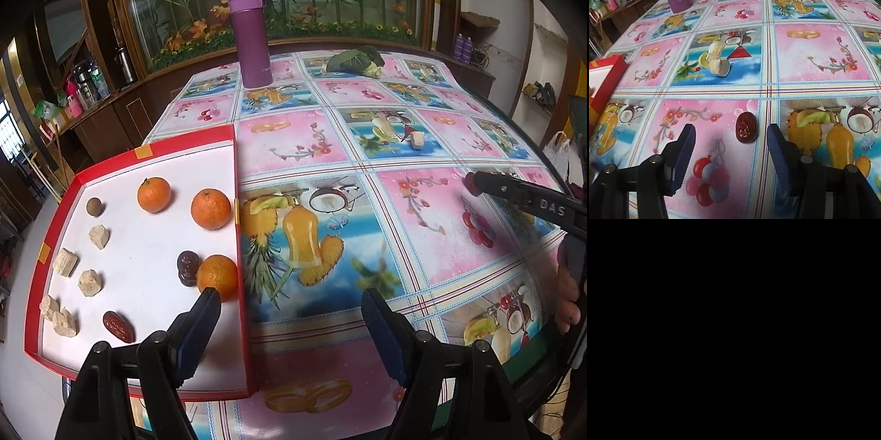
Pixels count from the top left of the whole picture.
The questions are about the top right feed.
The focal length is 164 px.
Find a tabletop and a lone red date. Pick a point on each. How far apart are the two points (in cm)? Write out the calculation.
Tabletop: pixel (812, 60), depth ≈ 18.9 cm
Lone red date: pixel (745, 127), depth ≈ 13.7 cm
Gap in the image plane ≈ 11.4 cm
Depth gap = 18.9 - 13.7 = 5.2 cm
Straight-line distance = sqrt(gap in the image plane^2 + depth gap^2) = sqrt(11.4^2 + 5.2^2) = 12.5 cm
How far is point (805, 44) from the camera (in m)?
0.212
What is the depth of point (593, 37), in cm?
157.3
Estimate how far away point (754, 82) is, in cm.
18.9
